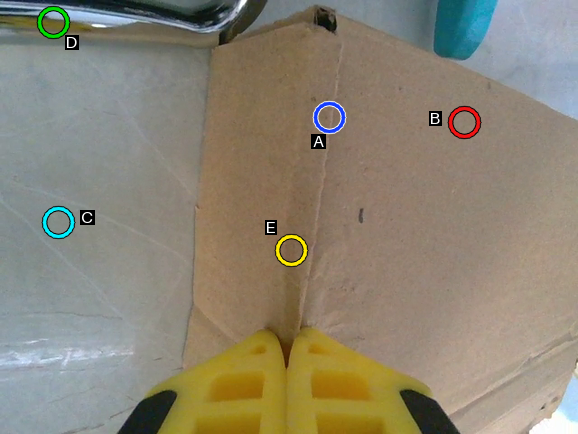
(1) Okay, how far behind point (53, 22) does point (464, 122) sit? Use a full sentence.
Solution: Taking point (53, 22) as the reference, point (464, 122) is farther away by 38mm.
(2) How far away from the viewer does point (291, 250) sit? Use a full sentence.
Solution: The camera is separated from point (291, 250) by 86mm.
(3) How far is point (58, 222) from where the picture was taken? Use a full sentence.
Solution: Point (58, 222) is at a depth of 94mm.
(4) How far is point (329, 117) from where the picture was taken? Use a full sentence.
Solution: In this image, the depth of point (329, 117) is roughly 81mm.
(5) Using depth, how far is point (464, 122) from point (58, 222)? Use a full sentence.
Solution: The 3D distance between point (464, 122) and point (58, 222) comes to 124mm.
